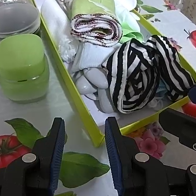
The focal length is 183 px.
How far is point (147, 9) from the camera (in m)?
0.366
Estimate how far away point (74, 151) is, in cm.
16.6
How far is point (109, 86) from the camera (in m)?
0.170
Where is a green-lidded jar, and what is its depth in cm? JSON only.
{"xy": [21, 66], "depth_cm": 15.4}
